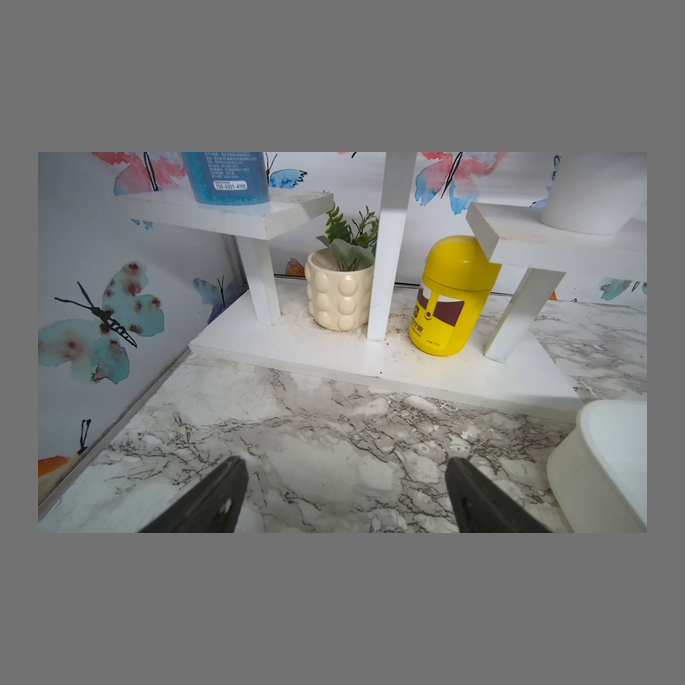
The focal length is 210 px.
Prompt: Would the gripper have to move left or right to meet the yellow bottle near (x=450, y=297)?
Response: right

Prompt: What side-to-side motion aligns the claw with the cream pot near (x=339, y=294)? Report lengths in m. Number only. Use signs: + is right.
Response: -0.007

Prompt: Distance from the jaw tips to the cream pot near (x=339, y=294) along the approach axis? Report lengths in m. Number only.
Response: 0.198

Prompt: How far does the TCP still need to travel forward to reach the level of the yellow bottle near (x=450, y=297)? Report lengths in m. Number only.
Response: 0.153

